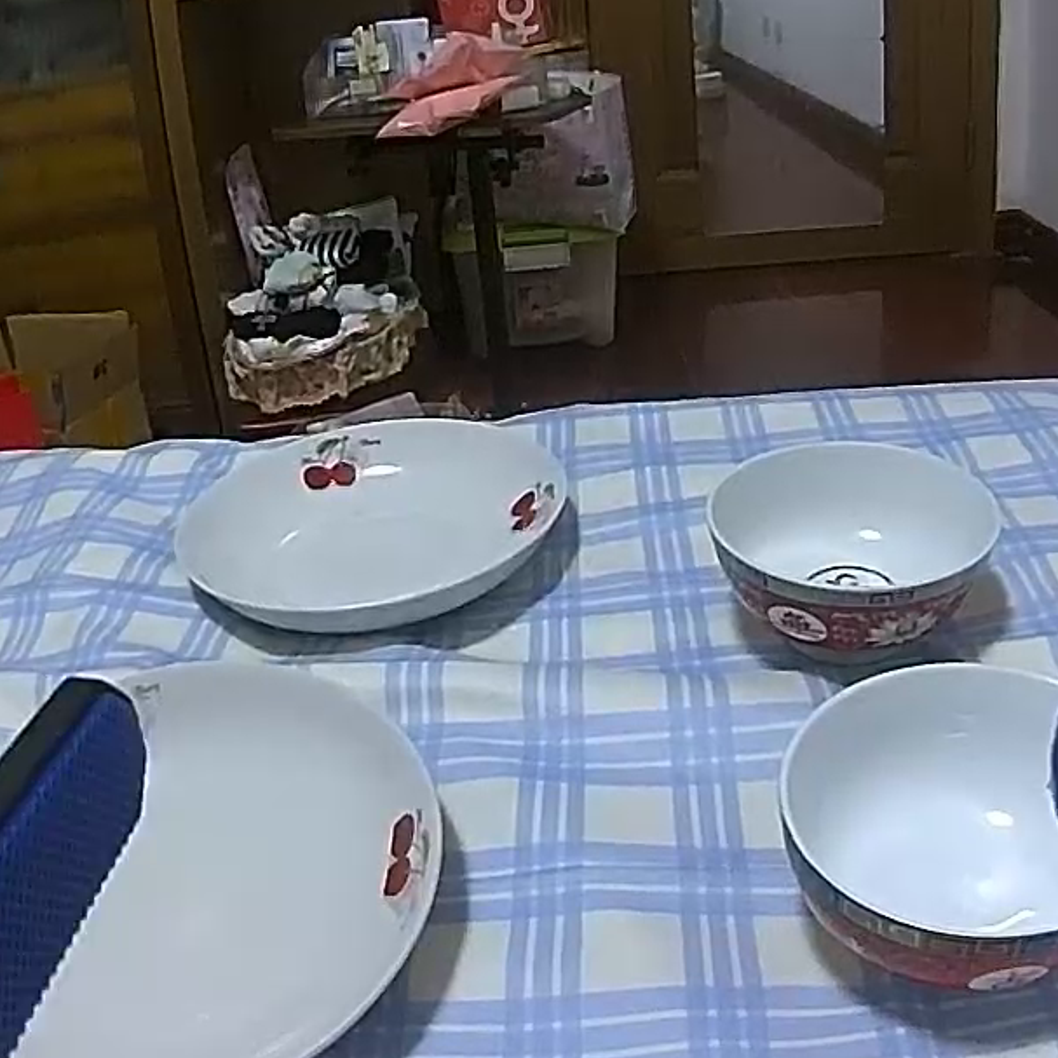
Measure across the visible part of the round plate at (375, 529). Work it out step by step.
True size ~ 18.5 cm
Opposite edges: (187, 573), (565, 485)
Apparent size = sqrt((565 - 187)**2 + (573 - 485)**2) = 388 px
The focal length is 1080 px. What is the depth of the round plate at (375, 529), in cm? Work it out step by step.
Depth = focal length * true size / apparent size = 1080 * 18.5 / 388 = 51.5 cm
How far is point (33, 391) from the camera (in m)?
1.20
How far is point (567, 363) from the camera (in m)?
1.80
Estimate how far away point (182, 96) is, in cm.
139.2
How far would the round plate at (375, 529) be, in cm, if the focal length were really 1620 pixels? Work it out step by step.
Depth = focal length * true size / apparent size = 1620 * 18.5 / 388 = 77.2 cm
